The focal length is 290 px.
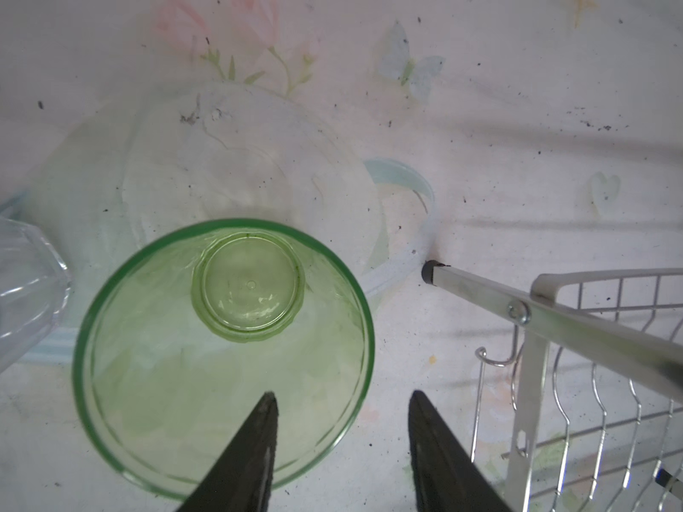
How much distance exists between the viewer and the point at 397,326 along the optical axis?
0.204 m

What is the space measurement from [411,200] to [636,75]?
222mm

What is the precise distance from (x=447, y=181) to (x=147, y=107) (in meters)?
0.181

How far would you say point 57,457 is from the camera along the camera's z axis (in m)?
0.162

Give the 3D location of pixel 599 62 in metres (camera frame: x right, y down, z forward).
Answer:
(0.200, -0.140, 0.215)

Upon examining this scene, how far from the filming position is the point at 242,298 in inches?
6.81

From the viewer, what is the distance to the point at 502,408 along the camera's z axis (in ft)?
0.795

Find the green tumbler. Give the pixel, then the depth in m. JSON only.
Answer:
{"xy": [225, 350], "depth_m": 0.176}

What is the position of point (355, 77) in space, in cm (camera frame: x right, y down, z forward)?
(0.9, -10.1, 17.0)

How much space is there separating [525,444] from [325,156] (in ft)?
0.571

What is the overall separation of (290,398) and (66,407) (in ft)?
0.391

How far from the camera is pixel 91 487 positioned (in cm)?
16.9

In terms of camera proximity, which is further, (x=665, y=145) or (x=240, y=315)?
(x=665, y=145)

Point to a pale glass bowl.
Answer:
[304,175]

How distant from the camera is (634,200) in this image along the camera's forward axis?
9.70 inches

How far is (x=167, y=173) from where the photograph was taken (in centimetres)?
15.3

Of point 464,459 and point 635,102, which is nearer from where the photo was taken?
point 464,459

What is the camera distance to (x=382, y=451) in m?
0.217

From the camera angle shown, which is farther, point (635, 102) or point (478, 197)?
point (635, 102)
